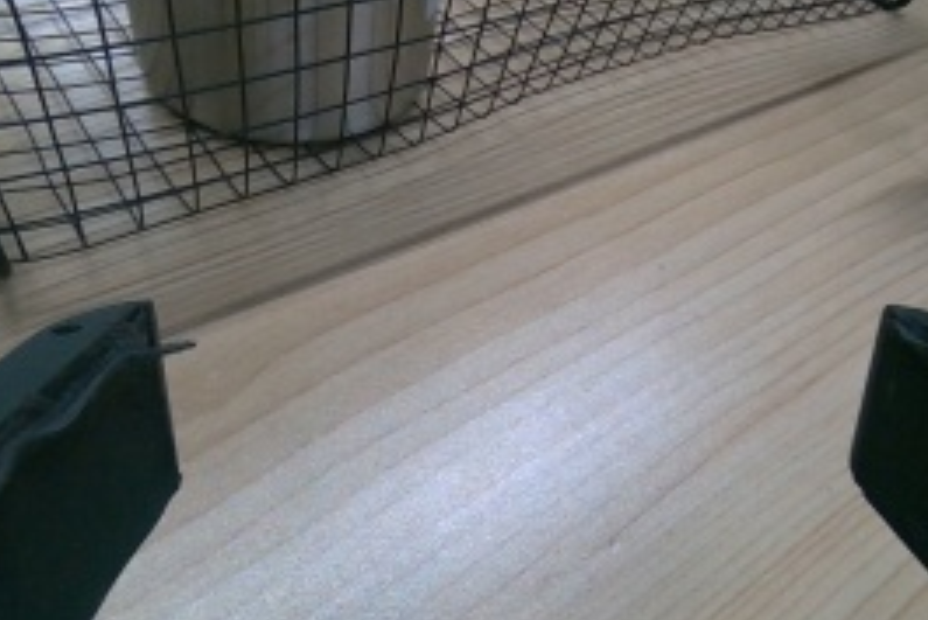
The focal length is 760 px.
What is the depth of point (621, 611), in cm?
15.1
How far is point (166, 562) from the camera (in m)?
0.14
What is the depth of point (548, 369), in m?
0.18
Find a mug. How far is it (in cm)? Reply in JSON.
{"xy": [281, 12], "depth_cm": 17.8}
